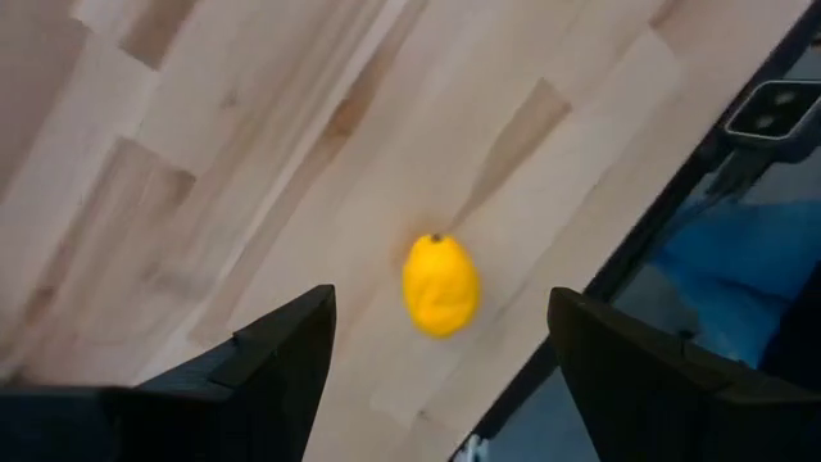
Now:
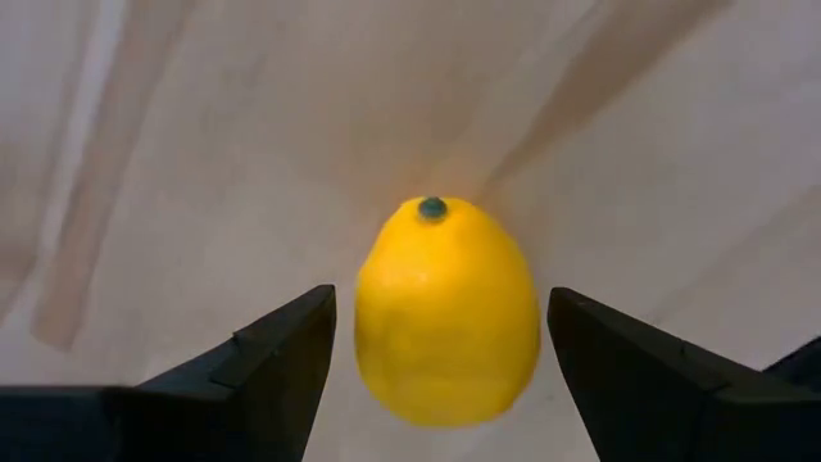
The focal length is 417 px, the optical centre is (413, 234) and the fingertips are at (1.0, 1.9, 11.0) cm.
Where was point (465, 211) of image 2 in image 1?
[446, 239]
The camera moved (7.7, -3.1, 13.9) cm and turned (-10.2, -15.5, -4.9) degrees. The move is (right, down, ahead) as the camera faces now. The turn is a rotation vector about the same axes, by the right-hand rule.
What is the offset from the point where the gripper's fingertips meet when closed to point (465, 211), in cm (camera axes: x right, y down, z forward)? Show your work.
In image 1: (446, 239)
Lens distortion: small
Without the rotation = (446, 239) rotated by (10.2, 15.5, 4.9) degrees = (569, 170)
Shift in x = 569 - 465 = 104 px
Pixels from centre = 569 - 413 = 156 px
Depth = (focal length · move right - pixels from centre · move ahead) / shift = (417 · 7.7 - 156 · 13.9) / 104 = (3210.9 - 2168.4) / 104 = 1042.5 / 104 = 10.0 cm
Right of the camera = (x - centre x) · depth / focal length = (465 - 413) · 10.0 / 417 = 1.2 cm
Down from the camera = (y - centre y) · depth / focal length = (211 - 234) · 10.0 / 417 = -0.6 cm
Offset = (right, down, depth) - fingertips = (1.2, -0.6, 10.0) - (1.0, 1.9, 11.0) = (0.2, -2.5, -1.0) cm
Is that point where the fingertips would close? no
